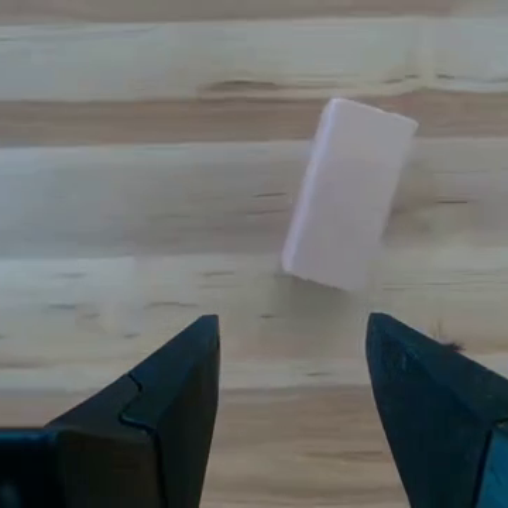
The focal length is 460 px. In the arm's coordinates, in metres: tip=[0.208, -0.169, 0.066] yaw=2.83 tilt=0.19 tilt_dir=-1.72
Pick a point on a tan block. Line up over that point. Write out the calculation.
Tan block: at (349, 194)
Where the gripper would land: (288, 267)
Error right in the picture ≈ 0.019 m
Error up in the picture ≈ 0.031 m
Picture right, in the arm's axes = (cos(yaw), sin(yaw)) = (cos(2.83), sin(2.83)) = (-0.952, 0.307)
Picture up, in the arm's axes = (-sin(yaw), cos(yaw)) = (-0.307, -0.952)
Move = error right × picture right + error up × picture up = 0.019 × (-0.952, 0.307) + 0.031 × (-0.307, -0.952) = (-0.028, -0.024) m
Goal = tip + move = (0.208, -0.169) + (-0.028, -0.024) = (0.180, -0.193) m
Length of the move = √((-0.028)² + (-0.024)²) = 0.037 m
Lined up already (within 0.02 m)? 0.037 ≥ 0.02, so no
